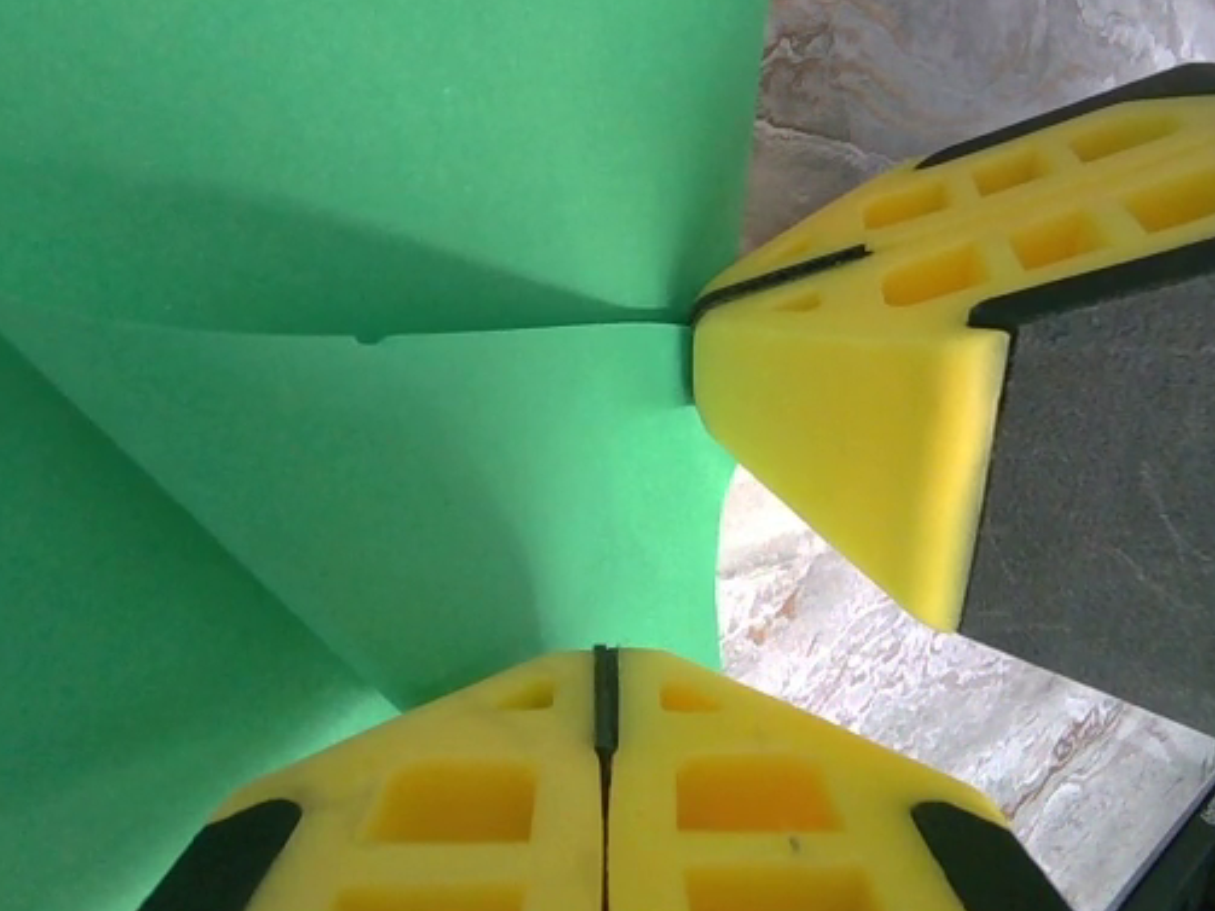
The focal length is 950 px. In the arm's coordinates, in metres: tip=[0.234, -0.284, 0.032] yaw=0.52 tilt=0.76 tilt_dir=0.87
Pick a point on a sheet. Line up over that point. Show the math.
Sheet: at (288, 59)
Where the gripper would land: (486, 629)
Offset right in the image ~ -0.019 m
Offset up in the image ~ 0.062 m
Image right, in the arm's axes = (cos(yaw), sin(yaw)) = (cos(0.52), sin(0.52)) = (0.868, 0.497)
Image up, in the arm's axes = (-sin(yaw), cos(yaw)) = (-0.497, 0.868)
Move = offset right * image right + offset up * image up = -0.019 * (0.868, 0.497) + 0.062 * (-0.497, 0.868) = (-0.047, 0.044) m
Target = tip + move = (0.234, -0.284) + (-0.047, 0.044) = (0.187, -0.240) m
Distance to move = sqrt((-0.047)**2 + 0.044**2) = 0.064 m
Lined up before the move (within 0.02 m)? 0.064 >= 0.02, so no
